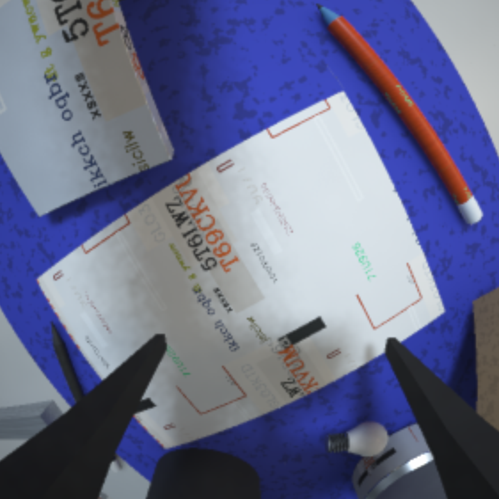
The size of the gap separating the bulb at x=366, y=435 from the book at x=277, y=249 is 37 millimetres.
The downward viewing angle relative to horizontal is 79°.
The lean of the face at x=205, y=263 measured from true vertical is 90°.
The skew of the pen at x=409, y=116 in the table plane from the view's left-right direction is 50°.
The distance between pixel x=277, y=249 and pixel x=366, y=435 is 118 millimetres.
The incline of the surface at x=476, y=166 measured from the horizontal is 0°.
